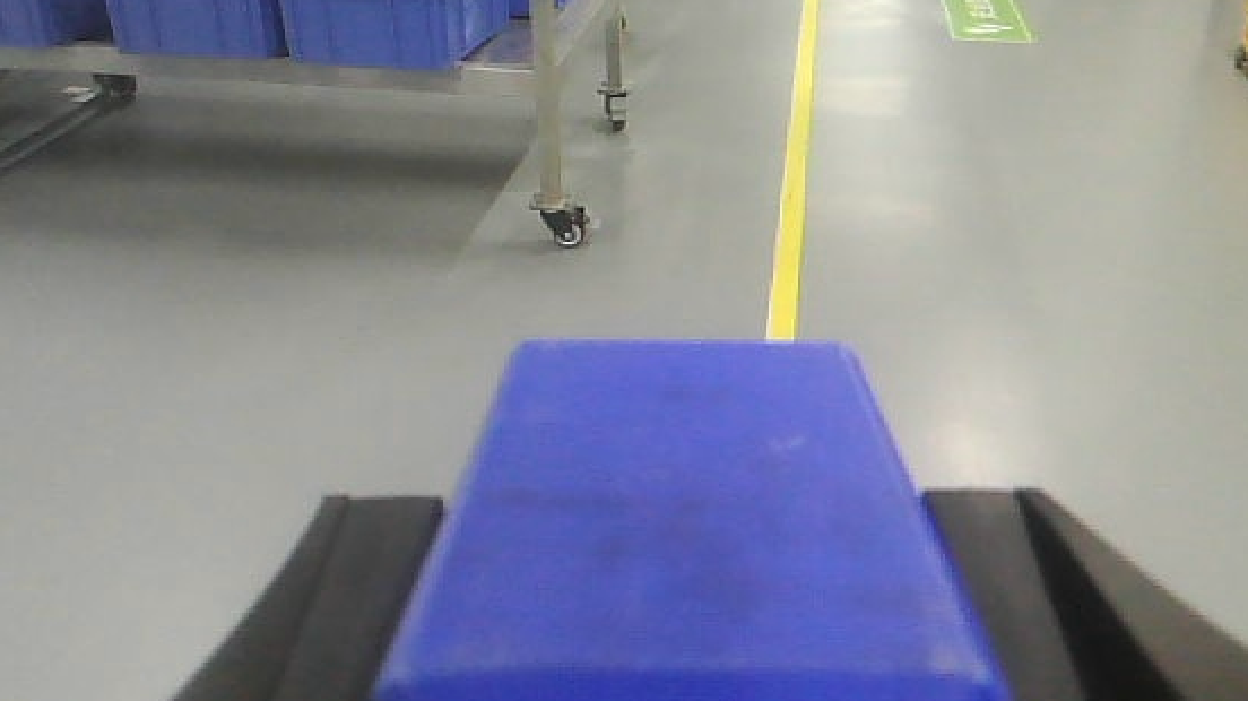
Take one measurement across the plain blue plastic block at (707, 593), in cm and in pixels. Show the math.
True span: about 3.9 cm
Edges: (414, 593), (962, 593)
Apparent span = 962 - 414 = 548 px
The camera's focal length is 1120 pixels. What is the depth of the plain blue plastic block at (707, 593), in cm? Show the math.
Depth = focal length * true span / apparent span = 1120 * 3.9 / 548 = 8.0 cm
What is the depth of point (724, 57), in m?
3.470
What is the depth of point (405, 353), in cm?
198.1
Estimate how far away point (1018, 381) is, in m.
1.920
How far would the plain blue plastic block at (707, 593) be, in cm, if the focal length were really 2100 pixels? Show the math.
Depth = focal length * true span / apparent span = 2100 * 3.9 / 548 = 14.9 cm
